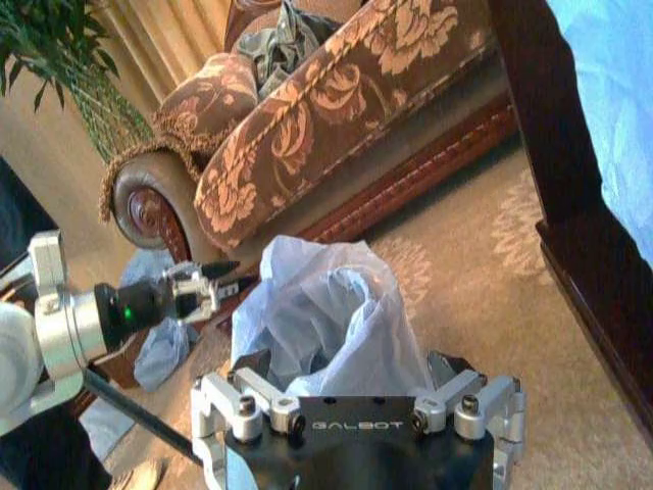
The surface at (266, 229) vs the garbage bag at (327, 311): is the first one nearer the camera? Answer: nope
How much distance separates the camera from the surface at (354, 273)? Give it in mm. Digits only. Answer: 485
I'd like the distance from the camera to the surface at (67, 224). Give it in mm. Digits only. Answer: 2249
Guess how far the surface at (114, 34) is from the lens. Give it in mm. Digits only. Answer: 2371
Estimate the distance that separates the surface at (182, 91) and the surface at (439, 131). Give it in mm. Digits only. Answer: 831
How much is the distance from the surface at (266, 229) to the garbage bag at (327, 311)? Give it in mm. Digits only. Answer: 601
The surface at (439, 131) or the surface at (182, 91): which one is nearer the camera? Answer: surface at (439, 131)
